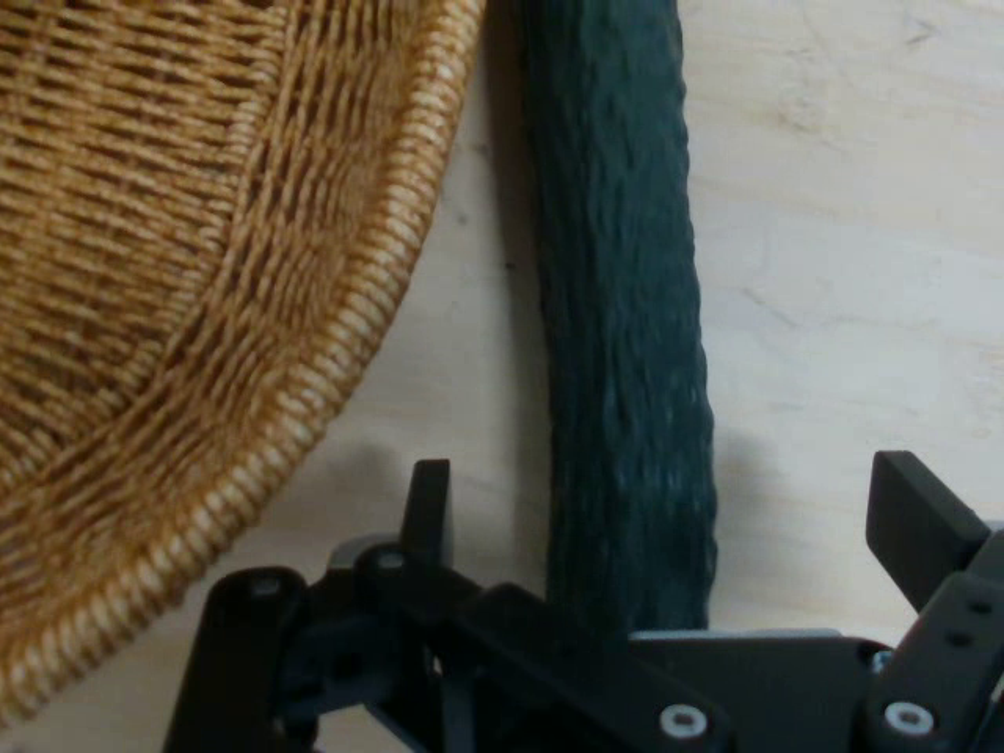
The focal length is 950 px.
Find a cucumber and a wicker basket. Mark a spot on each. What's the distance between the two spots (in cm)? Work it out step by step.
Cucumber: pixel (622, 283), depth ≈ 20.3 cm
Wicker basket: pixel (189, 283), depth ≈ 21.3 cm
Offset across the image ≈ 9.6 cm
Depth offset = 21.3 − 20.3 = 1.0 cm
Total distance = √(offset across the image² + depth offset²) = √(9.6² + 1.0²) = 9.7 cm
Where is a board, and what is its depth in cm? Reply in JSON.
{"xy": [847, 237], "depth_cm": 24.9}
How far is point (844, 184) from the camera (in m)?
0.25
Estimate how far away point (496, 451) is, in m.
0.22
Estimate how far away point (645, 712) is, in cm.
9.6
